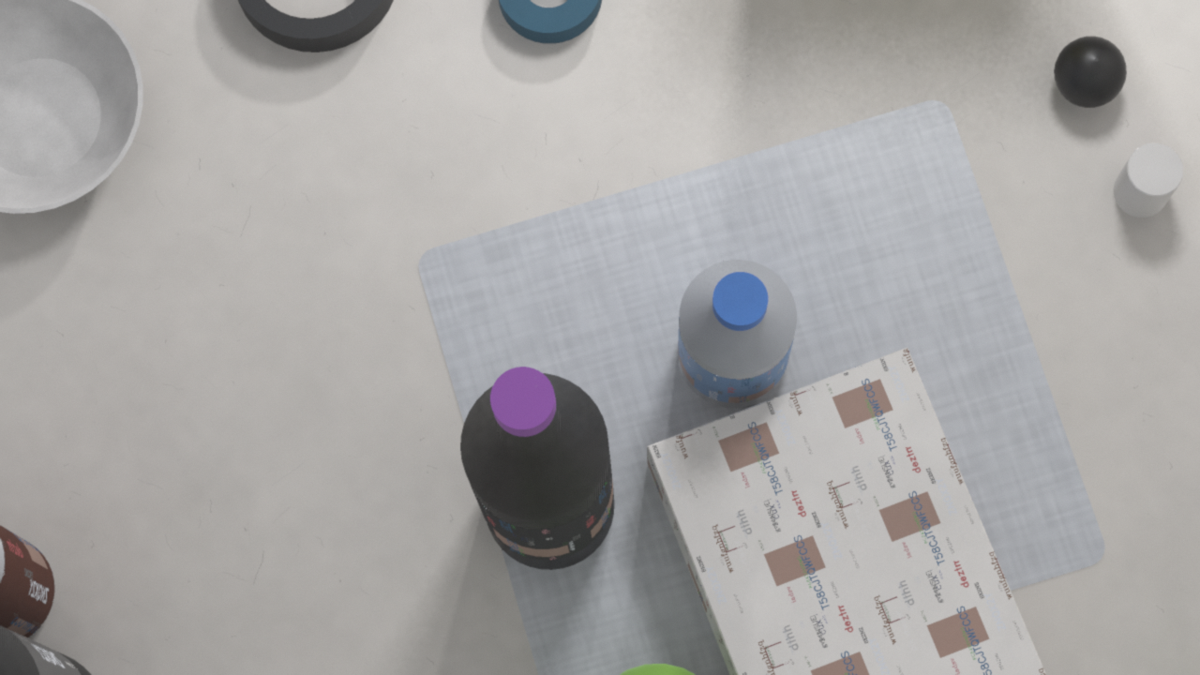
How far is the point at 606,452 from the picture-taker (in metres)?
1.241

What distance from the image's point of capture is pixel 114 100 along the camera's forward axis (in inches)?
58.22

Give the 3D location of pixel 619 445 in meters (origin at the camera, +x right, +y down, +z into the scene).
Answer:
(0.011, 0.064, 1.433)

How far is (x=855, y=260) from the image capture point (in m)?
1.456

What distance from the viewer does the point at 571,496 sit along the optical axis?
1.229 meters

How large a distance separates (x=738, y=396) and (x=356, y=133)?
288mm

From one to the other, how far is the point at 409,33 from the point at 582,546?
0.347 meters

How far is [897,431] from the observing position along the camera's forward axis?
54.07 inches

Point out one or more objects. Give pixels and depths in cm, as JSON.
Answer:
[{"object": "bottle", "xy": [540, 468], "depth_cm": 120.0}]

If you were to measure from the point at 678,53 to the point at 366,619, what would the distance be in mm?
391

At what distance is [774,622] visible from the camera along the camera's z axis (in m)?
1.350

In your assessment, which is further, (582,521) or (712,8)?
(712,8)

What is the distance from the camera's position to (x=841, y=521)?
1362mm

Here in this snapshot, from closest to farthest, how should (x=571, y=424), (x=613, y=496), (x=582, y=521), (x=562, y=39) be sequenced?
(x=571, y=424) < (x=582, y=521) < (x=613, y=496) < (x=562, y=39)

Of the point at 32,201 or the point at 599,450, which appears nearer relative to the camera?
the point at 599,450

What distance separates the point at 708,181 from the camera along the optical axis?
1.470m

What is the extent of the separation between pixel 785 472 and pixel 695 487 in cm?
5.1

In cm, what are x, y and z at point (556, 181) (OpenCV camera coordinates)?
(-2.6, -9.4, 147.3)
